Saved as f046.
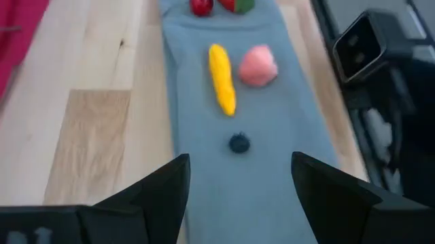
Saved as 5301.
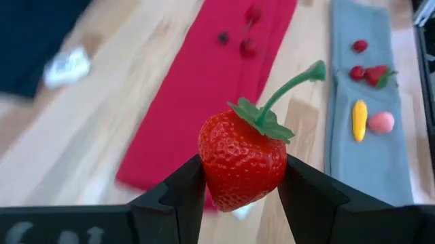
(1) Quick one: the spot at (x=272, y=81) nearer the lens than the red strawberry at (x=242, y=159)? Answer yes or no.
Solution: no
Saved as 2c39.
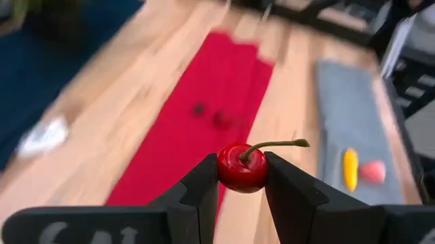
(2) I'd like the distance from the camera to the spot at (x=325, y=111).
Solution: 38.8 cm
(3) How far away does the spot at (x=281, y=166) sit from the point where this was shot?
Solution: 8.7 cm
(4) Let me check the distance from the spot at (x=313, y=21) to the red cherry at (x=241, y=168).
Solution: 63.8 cm
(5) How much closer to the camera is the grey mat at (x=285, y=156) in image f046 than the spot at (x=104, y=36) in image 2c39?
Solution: 24.0 cm
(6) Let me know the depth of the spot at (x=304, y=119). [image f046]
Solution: 18.2 cm
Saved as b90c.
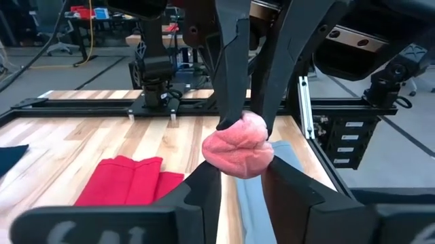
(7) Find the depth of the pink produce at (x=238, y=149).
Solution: 8.9 cm
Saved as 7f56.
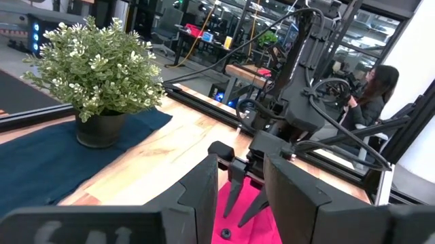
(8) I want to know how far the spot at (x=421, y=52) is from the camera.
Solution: 363.3 cm
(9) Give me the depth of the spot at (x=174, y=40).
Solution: 468.9 cm
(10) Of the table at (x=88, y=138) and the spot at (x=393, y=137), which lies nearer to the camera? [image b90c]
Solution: the table at (x=88, y=138)
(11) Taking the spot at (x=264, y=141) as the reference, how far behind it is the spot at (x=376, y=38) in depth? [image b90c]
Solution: 4.7 cm
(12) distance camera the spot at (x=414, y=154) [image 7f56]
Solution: 381.8 cm
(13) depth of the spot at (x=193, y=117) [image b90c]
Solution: 57.7 cm
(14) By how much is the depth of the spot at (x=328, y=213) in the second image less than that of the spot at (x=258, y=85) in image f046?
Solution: 12.4 cm
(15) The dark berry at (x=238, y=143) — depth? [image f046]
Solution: 15.9 cm
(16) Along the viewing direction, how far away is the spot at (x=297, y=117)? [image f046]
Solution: 18.2 cm
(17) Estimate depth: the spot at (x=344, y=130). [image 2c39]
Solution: 36.6 cm
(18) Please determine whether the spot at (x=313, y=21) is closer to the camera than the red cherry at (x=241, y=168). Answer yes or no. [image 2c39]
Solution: no
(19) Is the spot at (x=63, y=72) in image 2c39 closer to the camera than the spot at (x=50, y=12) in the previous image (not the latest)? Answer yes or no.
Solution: yes
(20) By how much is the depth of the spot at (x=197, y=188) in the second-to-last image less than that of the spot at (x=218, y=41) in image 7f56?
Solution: 395.8 cm
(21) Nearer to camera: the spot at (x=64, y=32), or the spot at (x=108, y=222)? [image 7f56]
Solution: the spot at (x=108, y=222)
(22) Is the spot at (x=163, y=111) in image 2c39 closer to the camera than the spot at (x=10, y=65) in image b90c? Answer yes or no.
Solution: yes
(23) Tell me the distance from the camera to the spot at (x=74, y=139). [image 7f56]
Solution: 40.4 cm
